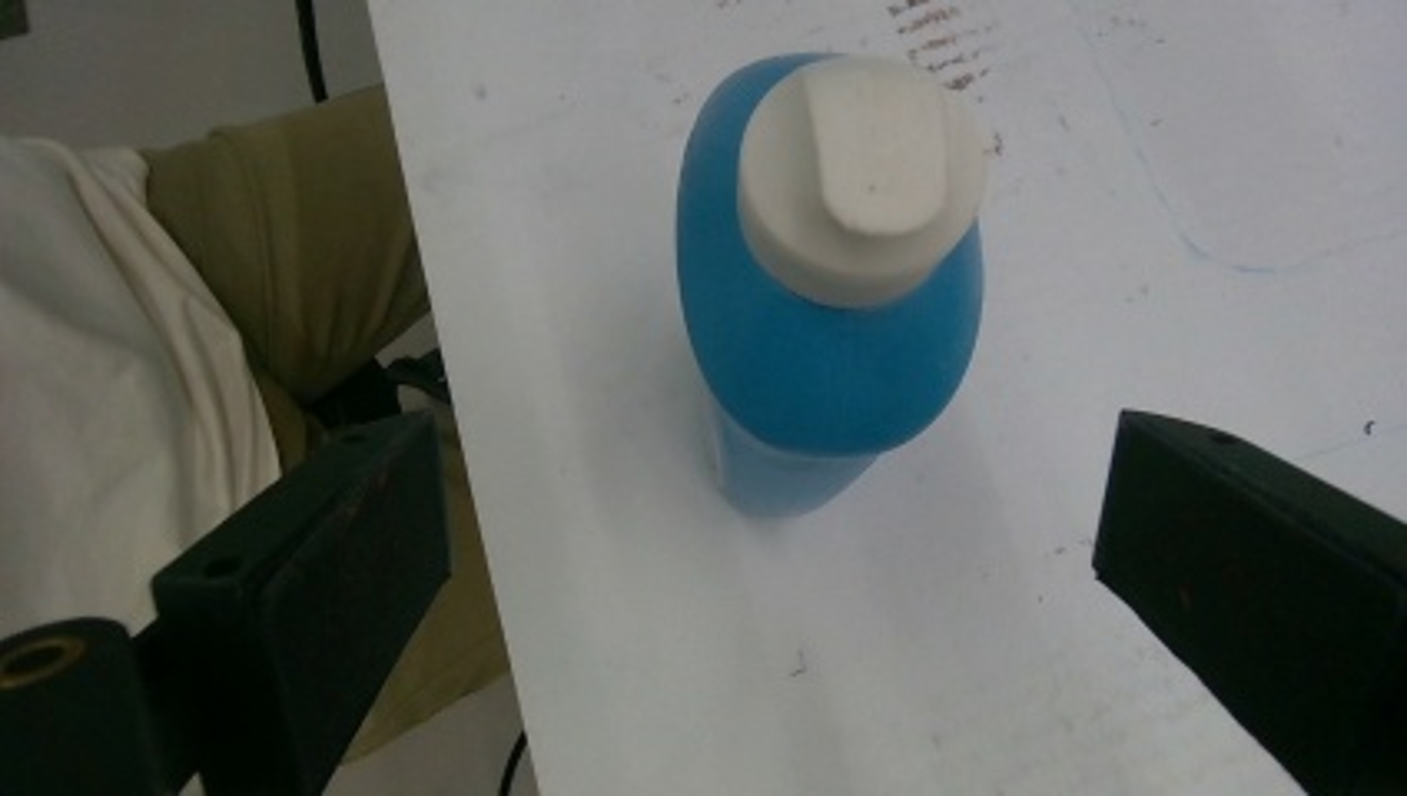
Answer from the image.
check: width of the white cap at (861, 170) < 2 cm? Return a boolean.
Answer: False
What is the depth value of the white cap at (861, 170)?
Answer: Roughly 8.8 cm.
